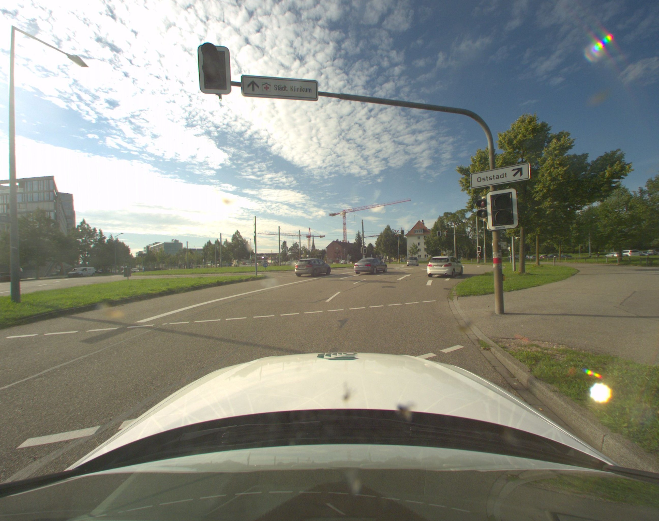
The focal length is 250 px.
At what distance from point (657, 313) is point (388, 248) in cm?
7311

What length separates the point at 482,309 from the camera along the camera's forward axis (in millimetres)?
6996

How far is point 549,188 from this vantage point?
12.7 metres

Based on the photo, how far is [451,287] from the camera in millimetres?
12320

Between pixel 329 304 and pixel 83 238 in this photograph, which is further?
pixel 83 238

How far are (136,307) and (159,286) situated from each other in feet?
15.6

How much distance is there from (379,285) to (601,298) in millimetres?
8450

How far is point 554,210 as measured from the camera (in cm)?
2006

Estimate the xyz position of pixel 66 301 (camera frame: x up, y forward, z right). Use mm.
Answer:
(-1397, 8174, -8878)

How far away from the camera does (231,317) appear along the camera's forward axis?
6.38 metres

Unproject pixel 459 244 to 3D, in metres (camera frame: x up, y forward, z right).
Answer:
(3.46, 60.57, 30.76)

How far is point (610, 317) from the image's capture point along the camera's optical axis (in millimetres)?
5479

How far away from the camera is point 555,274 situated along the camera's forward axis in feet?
49.4

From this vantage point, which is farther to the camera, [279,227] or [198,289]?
[279,227]

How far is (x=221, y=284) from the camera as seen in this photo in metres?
15.2

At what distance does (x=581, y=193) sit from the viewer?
41.3 feet

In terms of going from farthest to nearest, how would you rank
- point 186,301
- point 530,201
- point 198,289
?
point 530,201
point 198,289
point 186,301

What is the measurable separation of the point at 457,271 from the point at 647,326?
45.3ft

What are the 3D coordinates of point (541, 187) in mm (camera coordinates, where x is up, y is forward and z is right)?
(3726, 12937, 10863)

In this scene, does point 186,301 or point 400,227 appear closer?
point 186,301

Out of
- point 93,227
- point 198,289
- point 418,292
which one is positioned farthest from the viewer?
point 93,227

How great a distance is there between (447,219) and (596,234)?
36.0 meters

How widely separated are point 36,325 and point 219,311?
4.12 m
